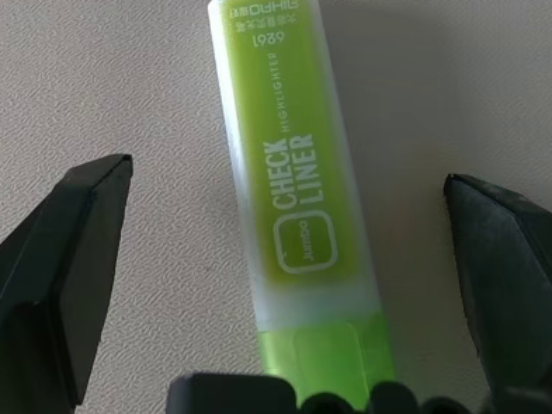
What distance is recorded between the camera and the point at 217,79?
5.08 inches

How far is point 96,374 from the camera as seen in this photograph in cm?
12.2

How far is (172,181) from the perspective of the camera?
4.99 inches

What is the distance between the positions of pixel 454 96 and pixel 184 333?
3.15 inches

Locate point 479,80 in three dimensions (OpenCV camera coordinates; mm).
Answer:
(46, -29, 126)

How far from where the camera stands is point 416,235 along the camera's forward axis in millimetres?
122

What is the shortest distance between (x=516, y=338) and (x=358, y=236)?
0.105ft

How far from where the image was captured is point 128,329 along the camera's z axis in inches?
4.84

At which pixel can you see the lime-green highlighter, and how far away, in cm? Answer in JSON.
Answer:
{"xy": [291, 198], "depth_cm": 10.9}

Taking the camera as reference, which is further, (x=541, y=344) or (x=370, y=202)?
(x=370, y=202)

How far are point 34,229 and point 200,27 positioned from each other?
67 millimetres

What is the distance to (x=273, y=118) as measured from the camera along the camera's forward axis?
0.366 ft

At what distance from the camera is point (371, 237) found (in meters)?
0.123

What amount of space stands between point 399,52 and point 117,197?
72 mm

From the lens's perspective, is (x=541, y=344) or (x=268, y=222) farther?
(x=268, y=222)

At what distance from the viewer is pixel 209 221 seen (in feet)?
0.410

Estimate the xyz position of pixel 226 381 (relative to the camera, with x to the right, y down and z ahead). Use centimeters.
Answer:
(-0.6, 2.0, 6.4)
